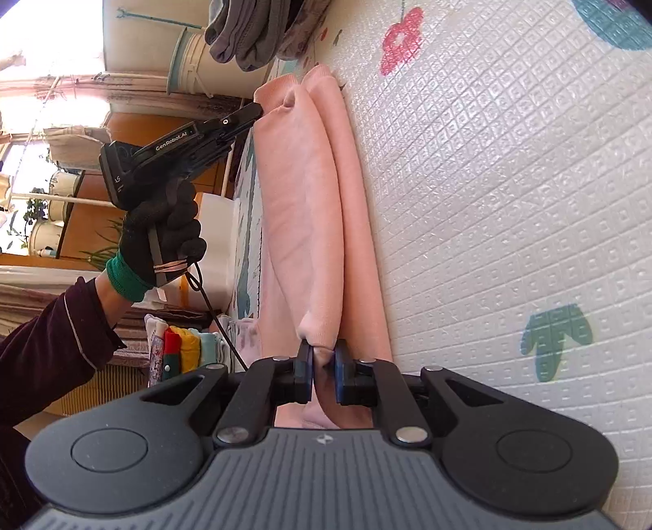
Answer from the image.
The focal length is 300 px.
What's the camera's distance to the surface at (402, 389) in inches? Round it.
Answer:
3
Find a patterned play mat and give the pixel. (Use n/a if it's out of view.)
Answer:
(489, 203)
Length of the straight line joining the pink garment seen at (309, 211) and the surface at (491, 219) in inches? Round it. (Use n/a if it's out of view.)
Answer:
4
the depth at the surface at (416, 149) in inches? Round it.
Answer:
5
